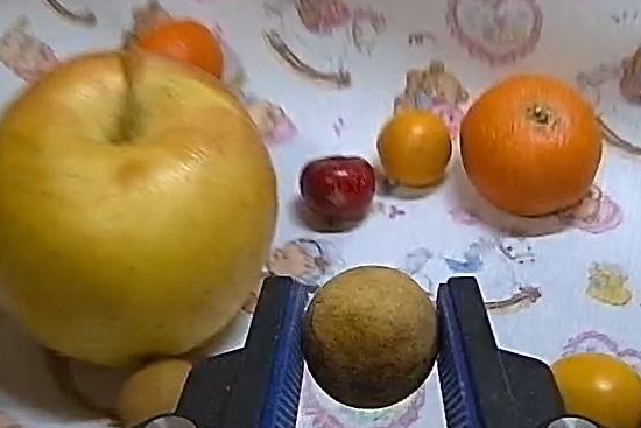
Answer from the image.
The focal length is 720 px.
Which word should not go in the gap of 'in real life, the small orange fruit near column 414, row 146 is ___ than the yellow apple', bigger or smaller?
bigger
If you edit the photo so the yellow fruit near column 600, row 391 and the small orange fruit near column 414, row 146 trade places, would the yellow fruit near column 600, row 391 then be on the right or left of the small orange fruit near column 414, row 146?
left
If we keep only the pixel columns to the left of the small brown round fruit near column 371, row 338's center, is the yellow apple's center kept?
yes
Suppose something hits the small brown round fruit near column 371, row 338 on the side next to the yellow apple. Does the small brown round fruit near column 371, row 338 move left or right in the image?
right
If the yellow apple were tagged 'large' and the small orange fruit near column 414, row 146 tagged 'small', would the tags be wrong?
no
If the yellow fruit near column 600, row 391 and the small orange fruit near column 414, row 146 swapped places, would the yellow fruit near column 600, row 391 look smaller to the camera afterward?
yes
